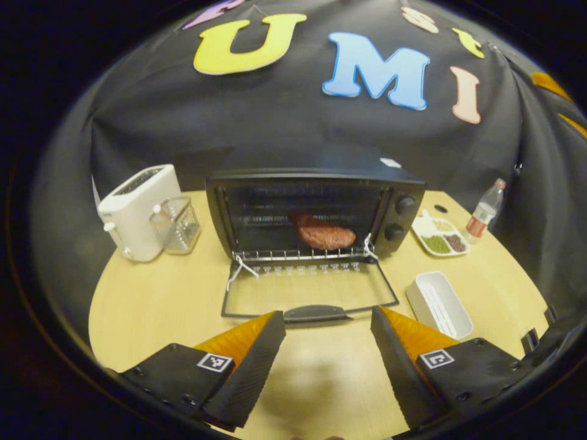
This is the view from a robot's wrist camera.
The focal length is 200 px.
the pale wood-look counter @ (175, 293) vs the spot at pixel (325, 368) depth delta: 110 millimeters
3D distance between the pale wood-look counter @ (175, 293) and the spot at pixel (237, 91): 588 millimeters
camera-to-spot at pixel (216, 271) distance: 354 millimeters
the spot at pixel (295, 129) depth estimate: 522 millimeters
distance camera to the spot at pixel (237, 91): 434 millimeters
the spot at pixel (405, 255)/the spot at pixel (410, 362) closer to camera: the spot at pixel (410, 362)
camera depth of the spot at pixel (452, 260): 345 millimeters
